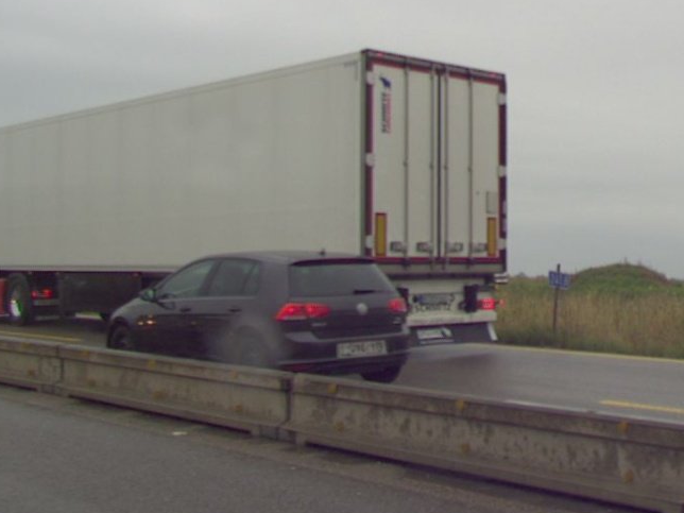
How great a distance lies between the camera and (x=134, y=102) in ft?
61.8

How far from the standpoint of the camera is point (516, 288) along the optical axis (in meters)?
12.8

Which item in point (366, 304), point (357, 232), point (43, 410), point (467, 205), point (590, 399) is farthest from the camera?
point (357, 232)

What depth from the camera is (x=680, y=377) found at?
38.9 feet

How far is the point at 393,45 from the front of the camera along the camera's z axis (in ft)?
43.0

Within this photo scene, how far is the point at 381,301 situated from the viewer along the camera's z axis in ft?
30.5

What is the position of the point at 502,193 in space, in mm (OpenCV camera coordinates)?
(2033, -773, 13366)

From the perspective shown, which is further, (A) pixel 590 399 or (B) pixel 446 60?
(B) pixel 446 60

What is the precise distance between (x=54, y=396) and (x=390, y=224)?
4.36 meters

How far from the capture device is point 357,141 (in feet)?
46.4

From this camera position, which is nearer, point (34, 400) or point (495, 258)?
point (34, 400)

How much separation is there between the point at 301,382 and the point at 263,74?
28.0ft

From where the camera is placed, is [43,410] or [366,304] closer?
[366,304]

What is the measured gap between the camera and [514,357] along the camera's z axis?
30.9 feet

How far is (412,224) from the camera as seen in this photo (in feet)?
43.4

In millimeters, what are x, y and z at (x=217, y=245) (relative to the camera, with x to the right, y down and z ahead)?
(-1821, -168, 16907)

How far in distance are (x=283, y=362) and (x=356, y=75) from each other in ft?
17.0

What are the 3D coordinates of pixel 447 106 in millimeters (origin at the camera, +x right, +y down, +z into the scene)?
(1288, -1772, 12850)

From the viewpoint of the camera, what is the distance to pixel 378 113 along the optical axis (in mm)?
13730

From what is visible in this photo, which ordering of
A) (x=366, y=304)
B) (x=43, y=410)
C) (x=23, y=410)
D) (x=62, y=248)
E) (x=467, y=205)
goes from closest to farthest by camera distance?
(x=366, y=304) < (x=43, y=410) < (x=23, y=410) < (x=467, y=205) < (x=62, y=248)

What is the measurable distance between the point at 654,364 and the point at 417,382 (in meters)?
5.64

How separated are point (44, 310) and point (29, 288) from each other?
95 cm

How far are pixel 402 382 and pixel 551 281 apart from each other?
557cm
